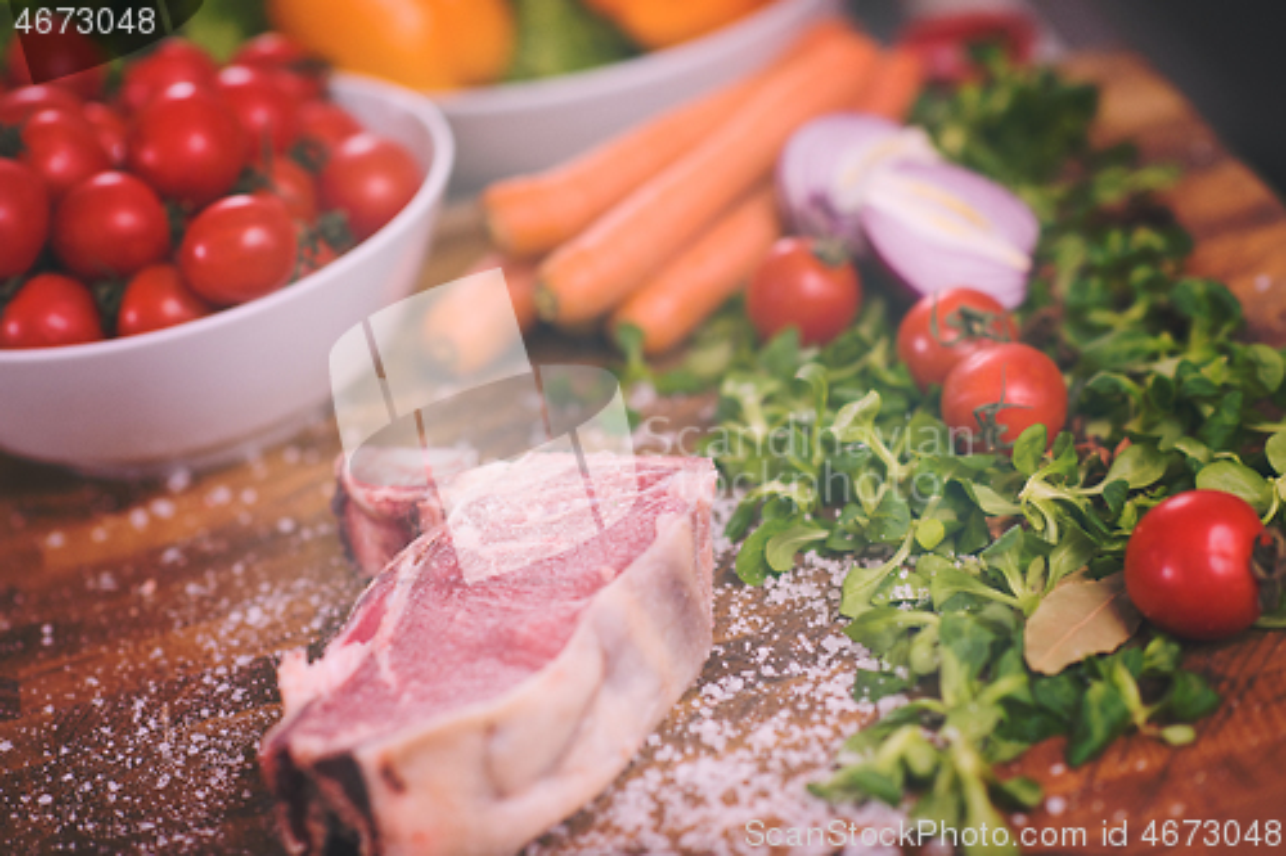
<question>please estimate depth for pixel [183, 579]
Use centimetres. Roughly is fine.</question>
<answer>32cm</answer>
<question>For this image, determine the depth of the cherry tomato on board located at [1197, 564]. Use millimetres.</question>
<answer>250mm</answer>
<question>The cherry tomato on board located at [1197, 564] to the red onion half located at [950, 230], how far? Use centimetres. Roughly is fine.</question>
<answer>15cm</answer>
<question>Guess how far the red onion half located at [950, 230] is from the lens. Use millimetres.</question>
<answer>366mm</answer>
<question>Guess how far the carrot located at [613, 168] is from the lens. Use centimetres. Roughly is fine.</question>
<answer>42cm</answer>
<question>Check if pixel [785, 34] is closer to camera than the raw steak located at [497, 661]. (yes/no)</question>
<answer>no</answer>
